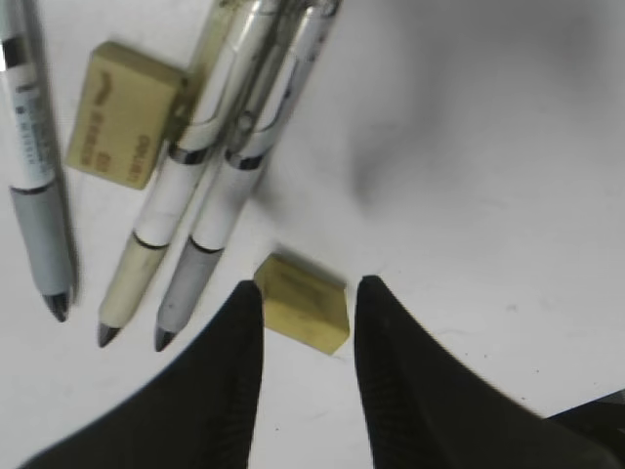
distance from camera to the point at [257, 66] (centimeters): 12
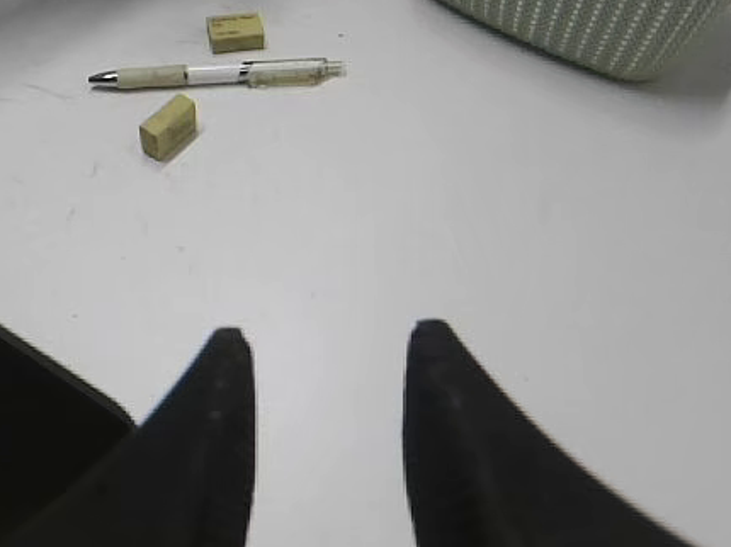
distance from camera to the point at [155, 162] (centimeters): 44
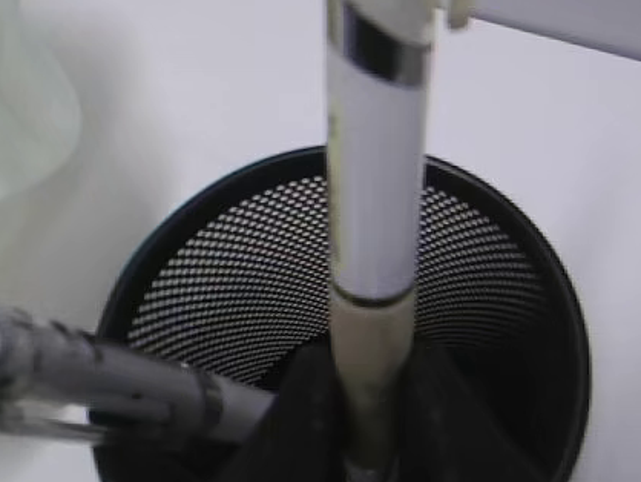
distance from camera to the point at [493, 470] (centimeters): 8
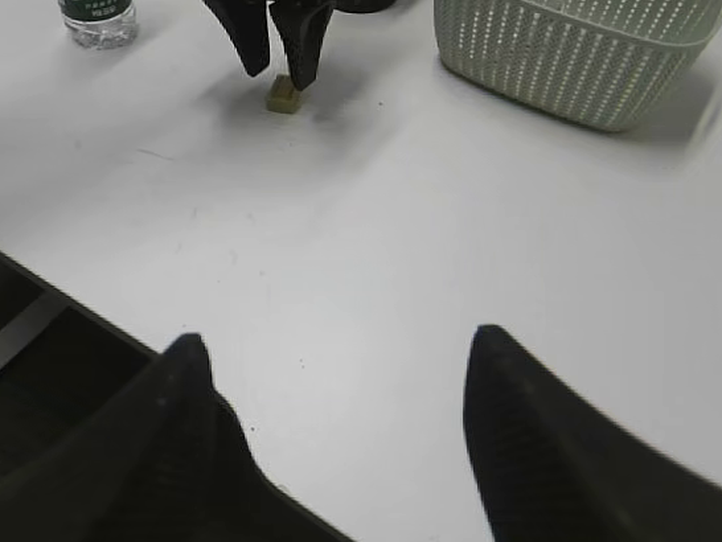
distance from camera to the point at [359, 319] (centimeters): 39
